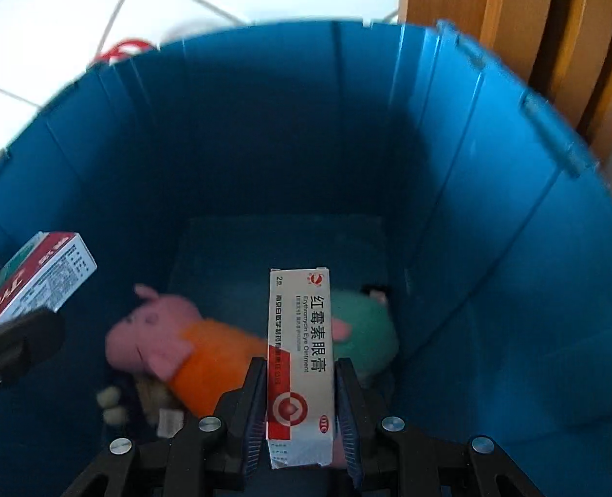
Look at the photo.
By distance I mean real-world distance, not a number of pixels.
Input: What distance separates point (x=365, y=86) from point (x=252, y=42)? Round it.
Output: 13 cm
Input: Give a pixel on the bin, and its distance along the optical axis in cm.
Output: (x=478, y=175), 17 cm
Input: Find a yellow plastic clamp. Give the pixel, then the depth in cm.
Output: Not in view
